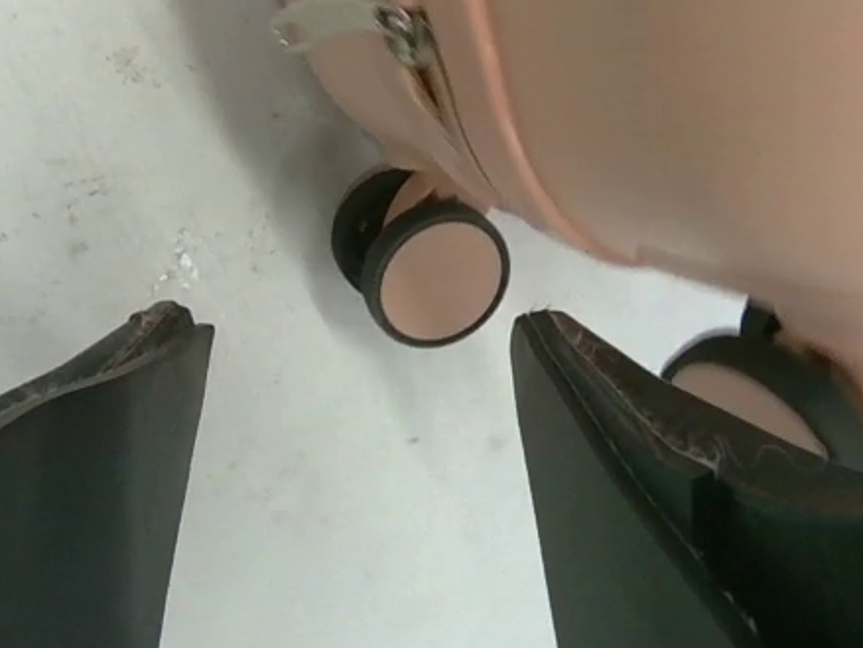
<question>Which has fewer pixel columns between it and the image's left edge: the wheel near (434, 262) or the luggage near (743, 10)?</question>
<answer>the wheel</answer>
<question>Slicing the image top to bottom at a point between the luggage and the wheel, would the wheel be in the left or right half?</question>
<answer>left</answer>
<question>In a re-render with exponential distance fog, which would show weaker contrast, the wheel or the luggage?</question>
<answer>the wheel</answer>
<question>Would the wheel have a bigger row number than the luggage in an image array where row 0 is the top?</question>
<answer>yes</answer>
